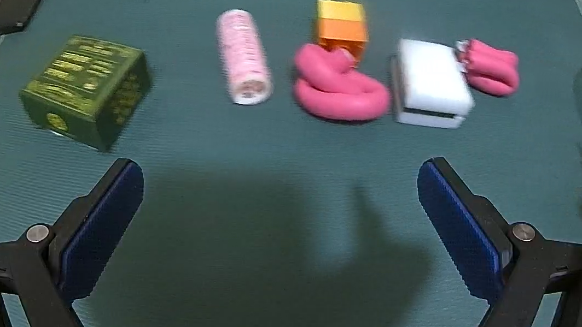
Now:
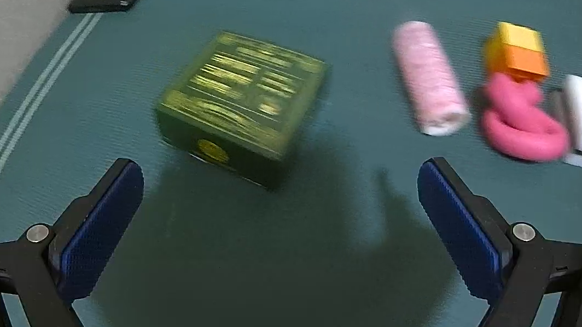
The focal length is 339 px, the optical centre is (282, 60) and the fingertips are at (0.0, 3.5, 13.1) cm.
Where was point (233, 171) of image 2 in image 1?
[74, 137]
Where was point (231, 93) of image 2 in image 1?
[68, 78]
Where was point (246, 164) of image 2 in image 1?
[77, 128]
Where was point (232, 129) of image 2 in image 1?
[63, 102]
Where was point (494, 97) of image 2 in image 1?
[300, 66]
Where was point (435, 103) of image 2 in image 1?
[236, 74]
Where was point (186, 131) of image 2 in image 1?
[39, 109]
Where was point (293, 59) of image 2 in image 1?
[116, 49]
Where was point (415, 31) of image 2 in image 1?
[230, 18]
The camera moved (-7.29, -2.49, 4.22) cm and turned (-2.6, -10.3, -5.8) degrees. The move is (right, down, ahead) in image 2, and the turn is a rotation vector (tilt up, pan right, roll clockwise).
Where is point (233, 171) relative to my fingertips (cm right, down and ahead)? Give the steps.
Match in image 1: (74, 137)
Lens distortion: too large to triangulate
Depth: about 15.4 cm
Right of the camera: about -2.3 cm
Down from the camera: about 5.3 cm
From the fingertips = (right, down, depth) - fingertips = (-2.3, 5.3, 15.4) - (0.0, 3.5, 13.1) = (-2.3, 1.8, 2.3) cm
Between the fingers? no
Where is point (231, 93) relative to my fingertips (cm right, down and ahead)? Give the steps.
Match in image 1: (68, 78)
Lens distortion: too large to triangulate
Depth: about 15.3 cm
Right of the camera = (x - centre x) * depth / focal length = (231 - 282) * 15.3 / 339 = -2.3 cm
Down from the camera = (y - centre y) * depth / focal length = (93 - 60) * 15.3 / 339 = 1.5 cm
From the fingertips = (right, down, depth) - fingertips = (-2.3, 1.5, 15.3) - (0.0, 3.5, 13.1) = (-2.3, -2.0, 2.2) cm
Between the fingers? no
